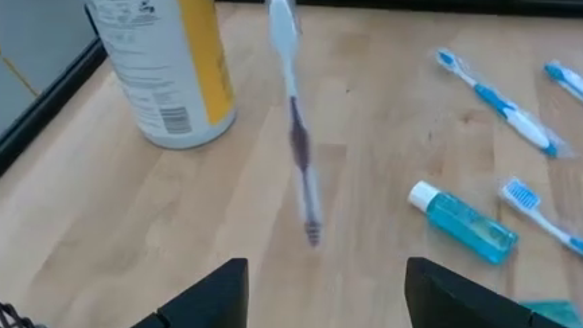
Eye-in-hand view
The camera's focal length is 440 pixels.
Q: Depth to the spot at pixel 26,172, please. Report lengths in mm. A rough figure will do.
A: about 451 mm
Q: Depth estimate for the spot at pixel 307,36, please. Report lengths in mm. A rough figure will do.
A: about 594 mm
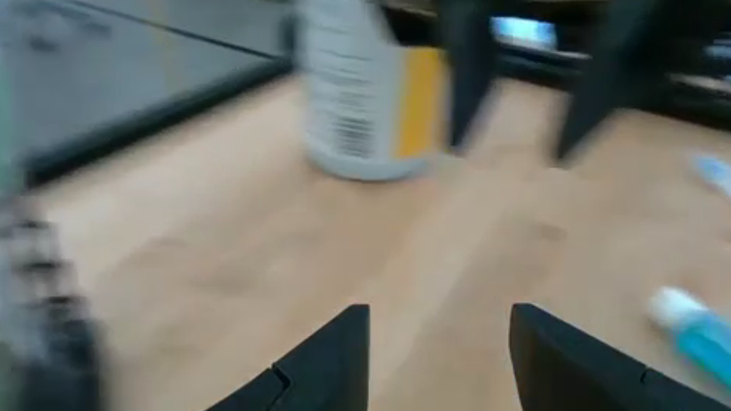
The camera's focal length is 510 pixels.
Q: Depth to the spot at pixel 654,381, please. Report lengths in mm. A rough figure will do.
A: about 66 mm
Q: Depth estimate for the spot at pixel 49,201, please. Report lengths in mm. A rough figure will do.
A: about 376 mm
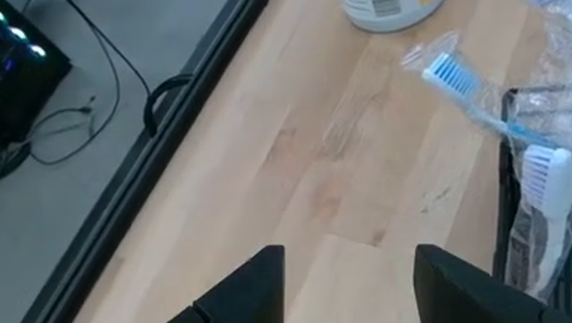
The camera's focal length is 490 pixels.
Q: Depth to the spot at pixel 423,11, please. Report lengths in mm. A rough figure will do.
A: about 459 mm
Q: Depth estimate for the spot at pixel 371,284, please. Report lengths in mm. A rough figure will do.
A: about 352 mm
